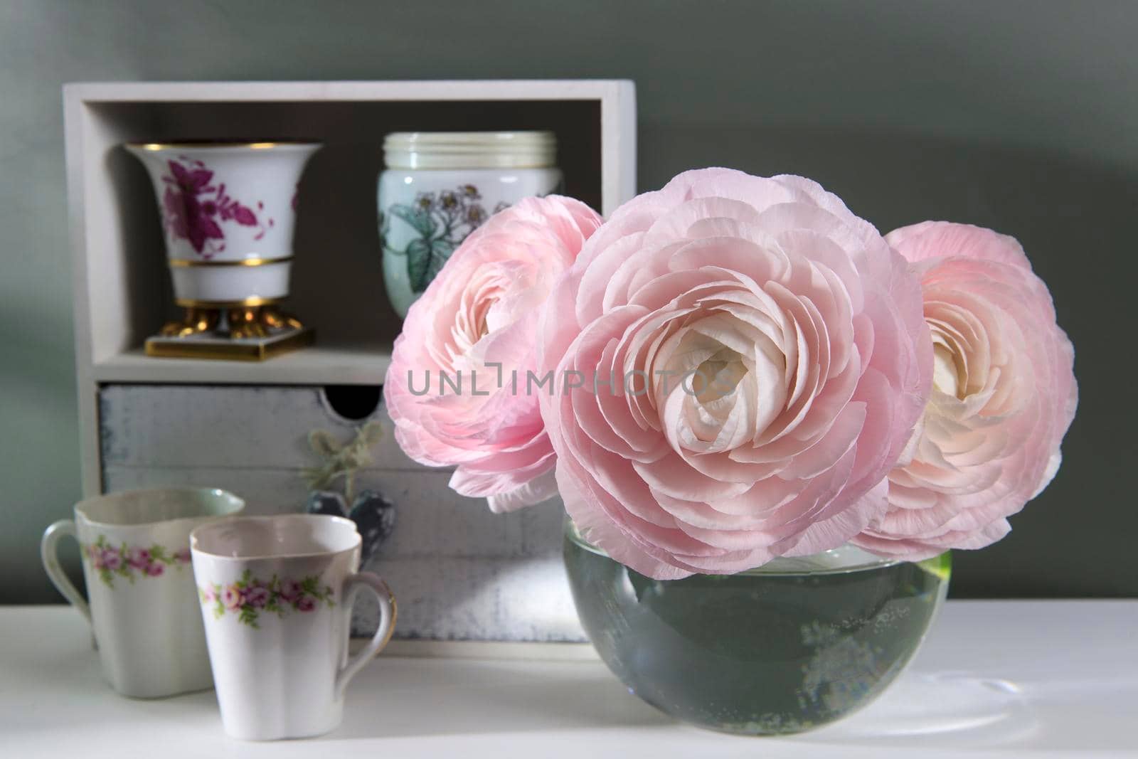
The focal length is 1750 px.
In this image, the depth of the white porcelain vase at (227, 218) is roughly 58.1 centimetres.
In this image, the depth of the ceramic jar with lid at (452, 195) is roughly 56.8 centimetres.
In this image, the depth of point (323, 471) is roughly 56.9 centimetres.
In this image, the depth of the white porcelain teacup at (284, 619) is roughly 51.0 centimetres.
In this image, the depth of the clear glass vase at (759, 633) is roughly 47.8 centimetres.
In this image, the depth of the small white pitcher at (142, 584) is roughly 53.9 centimetres.
